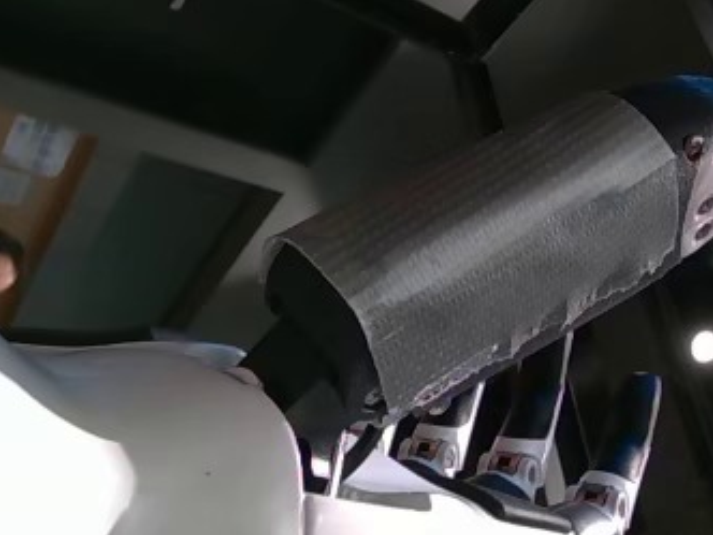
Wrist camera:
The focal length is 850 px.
Find how much deeper the spot at (209, 284) is than the spot at (295, 80) in this image.
Options: 0.59 m | 1.03 m
1.03 m
The spot at (121, 211) — depth?
Options: 1.17 m | 1.84 m | 4.58 m | 2.91 m
4.58 m
Find the distance between the spot at (288, 175) and the spot at (295, 80).
Options: 0.54 m | 0.75 m | 1.06 m
0.54 m
